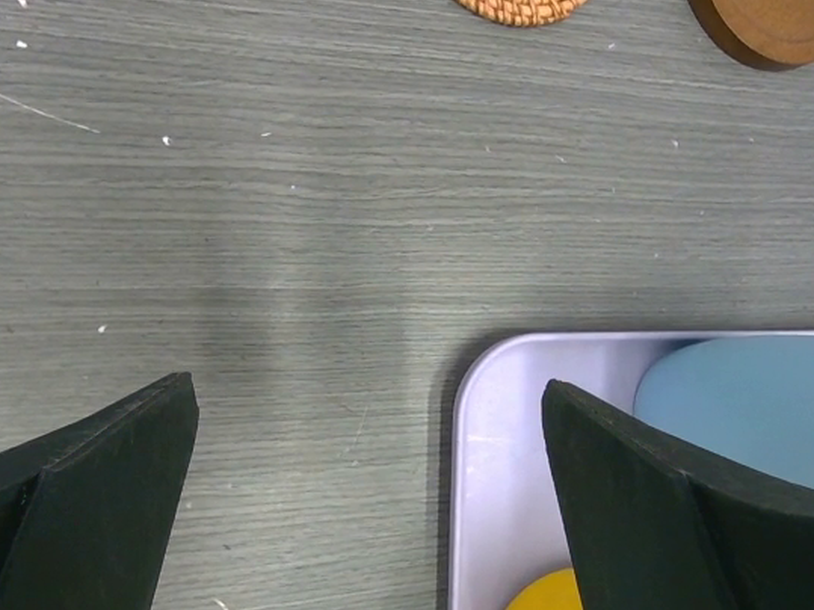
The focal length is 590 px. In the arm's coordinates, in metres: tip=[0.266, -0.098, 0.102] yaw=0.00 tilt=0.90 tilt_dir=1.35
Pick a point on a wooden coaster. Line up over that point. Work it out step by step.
Wooden coaster: pixel (773, 11)
Where the gripper would land: (308, 362)
Gap right in the picture ~ 0.213 m
Gap up in the picture ~ 0.162 m
Picture right, in the arm's axes = (cos(yaw), sin(yaw)) = (cos(0.00), sin(0.00)) = (1.000, 0.000)
Picture up, in the arm's axes = (-sin(yaw), cos(yaw)) = (0.000, 1.000)
Move = gap right * picture right + gap up * picture up = 0.213 * (1.000, 0.000) + 0.162 * (0.000, 1.000) = (0.213, 0.162) m
New position = tip + move = (0.266, -0.098) + (0.213, 0.162) = (0.479, 0.064) m
Distance to move = sqrt(0.213**2 + 0.162**2) = 0.268 m
Lined up before moving (within 0.02 m)? 0.268 >= 0.02, so no
